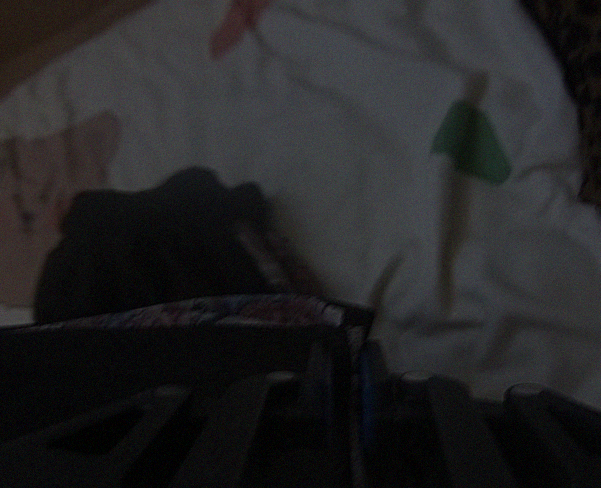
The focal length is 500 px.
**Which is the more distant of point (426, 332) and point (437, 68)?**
point (437, 68)

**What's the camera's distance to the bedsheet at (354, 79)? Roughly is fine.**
roughly 13in

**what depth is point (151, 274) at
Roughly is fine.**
roughly 11in

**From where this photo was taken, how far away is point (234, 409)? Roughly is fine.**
roughly 3in

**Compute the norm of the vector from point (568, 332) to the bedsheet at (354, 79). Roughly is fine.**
roughly 8in

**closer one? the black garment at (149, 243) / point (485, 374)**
point (485, 374)

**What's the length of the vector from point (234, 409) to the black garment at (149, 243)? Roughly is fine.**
roughly 8in

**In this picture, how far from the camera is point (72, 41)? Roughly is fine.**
roughly 22in

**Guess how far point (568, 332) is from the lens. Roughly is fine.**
roughly 8in

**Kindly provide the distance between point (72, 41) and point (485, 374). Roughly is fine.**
roughly 23in

